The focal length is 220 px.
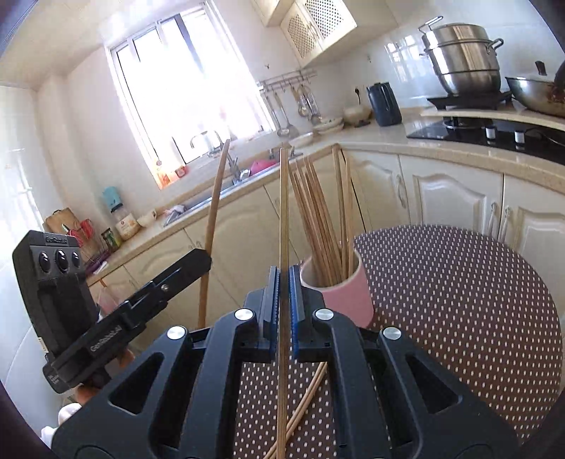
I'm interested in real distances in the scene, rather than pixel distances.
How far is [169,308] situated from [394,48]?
6.562 feet

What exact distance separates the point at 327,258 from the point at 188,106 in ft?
5.196

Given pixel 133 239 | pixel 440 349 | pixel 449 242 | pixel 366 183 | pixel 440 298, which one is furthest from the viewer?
pixel 133 239

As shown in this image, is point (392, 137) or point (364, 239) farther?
point (392, 137)

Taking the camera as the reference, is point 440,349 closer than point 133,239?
Yes

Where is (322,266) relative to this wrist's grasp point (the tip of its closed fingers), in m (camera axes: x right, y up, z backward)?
(0.052, -0.029, -0.159)

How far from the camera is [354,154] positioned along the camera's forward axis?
956 millimetres

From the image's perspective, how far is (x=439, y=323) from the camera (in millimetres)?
213

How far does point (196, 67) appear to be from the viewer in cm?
126.6

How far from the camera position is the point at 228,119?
4.830 ft

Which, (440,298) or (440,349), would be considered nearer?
(440,349)

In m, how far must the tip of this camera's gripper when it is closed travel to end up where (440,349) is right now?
0.241

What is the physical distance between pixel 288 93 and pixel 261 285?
132.1cm

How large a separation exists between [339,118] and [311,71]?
1.503 feet

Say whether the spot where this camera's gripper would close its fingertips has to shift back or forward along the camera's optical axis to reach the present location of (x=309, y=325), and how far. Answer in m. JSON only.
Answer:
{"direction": "back", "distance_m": 0.051}

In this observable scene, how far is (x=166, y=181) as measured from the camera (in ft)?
4.564

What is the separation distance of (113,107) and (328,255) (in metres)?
1.737

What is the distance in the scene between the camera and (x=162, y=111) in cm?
129.9

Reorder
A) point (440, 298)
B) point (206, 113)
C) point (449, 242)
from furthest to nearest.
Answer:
point (206, 113) > point (449, 242) > point (440, 298)

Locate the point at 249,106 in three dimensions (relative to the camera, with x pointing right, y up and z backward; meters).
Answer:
(-0.257, 0.844, -1.480)

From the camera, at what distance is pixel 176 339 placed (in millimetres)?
61

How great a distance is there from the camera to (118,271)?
90.1 cm

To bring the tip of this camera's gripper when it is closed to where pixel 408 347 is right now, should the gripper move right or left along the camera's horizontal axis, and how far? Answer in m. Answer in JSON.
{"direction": "right", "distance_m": 0.042}

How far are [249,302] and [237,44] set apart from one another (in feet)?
5.750

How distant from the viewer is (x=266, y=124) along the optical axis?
152.4 centimetres

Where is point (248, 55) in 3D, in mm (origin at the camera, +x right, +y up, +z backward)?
(-259, 1186, -1253)

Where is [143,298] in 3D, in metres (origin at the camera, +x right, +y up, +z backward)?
(-0.084, -0.048, -0.103)
